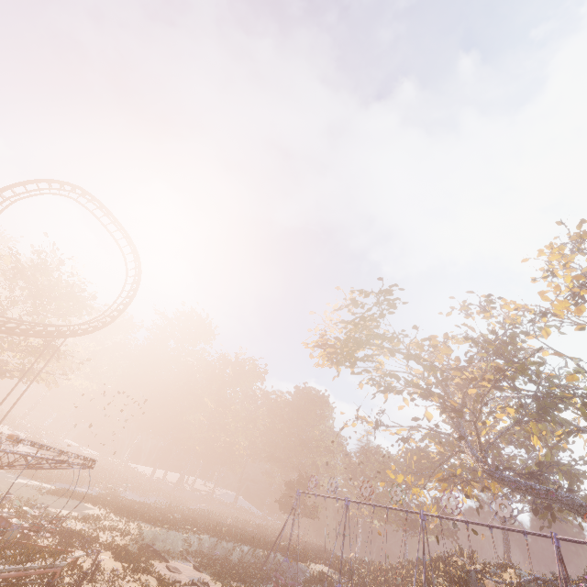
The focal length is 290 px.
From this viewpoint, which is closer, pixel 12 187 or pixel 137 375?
pixel 12 187

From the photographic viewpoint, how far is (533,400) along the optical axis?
2602 centimetres

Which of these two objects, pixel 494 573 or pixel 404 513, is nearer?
pixel 494 573

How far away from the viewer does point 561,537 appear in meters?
11.5

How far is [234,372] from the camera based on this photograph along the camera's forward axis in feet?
262

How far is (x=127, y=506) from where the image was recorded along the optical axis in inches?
1165

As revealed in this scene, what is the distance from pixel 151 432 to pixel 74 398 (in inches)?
1285

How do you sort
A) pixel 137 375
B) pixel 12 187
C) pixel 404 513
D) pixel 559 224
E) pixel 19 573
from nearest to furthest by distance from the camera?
pixel 19 573 → pixel 12 187 → pixel 559 224 → pixel 404 513 → pixel 137 375

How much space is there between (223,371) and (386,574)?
58.7 meters

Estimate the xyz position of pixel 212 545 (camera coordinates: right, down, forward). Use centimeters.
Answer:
(-746, 2315, 2698)

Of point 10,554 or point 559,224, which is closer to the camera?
point 10,554

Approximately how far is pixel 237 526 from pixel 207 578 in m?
28.7

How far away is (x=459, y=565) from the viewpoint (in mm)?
26047

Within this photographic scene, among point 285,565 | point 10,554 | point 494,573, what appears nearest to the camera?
point 10,554

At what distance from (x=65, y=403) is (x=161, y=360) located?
33770 millimetres

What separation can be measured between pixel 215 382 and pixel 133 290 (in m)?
54.0

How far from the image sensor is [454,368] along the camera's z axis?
28.1 m

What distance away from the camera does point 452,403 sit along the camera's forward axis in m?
24.2

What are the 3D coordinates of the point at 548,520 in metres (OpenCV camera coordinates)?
(25.18, 22.38, 28.94)

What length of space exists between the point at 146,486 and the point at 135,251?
48.9m

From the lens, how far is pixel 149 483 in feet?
192

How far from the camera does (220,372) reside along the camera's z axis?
77.2 m

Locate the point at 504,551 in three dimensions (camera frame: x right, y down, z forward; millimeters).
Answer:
(28835, 35215, 40031)
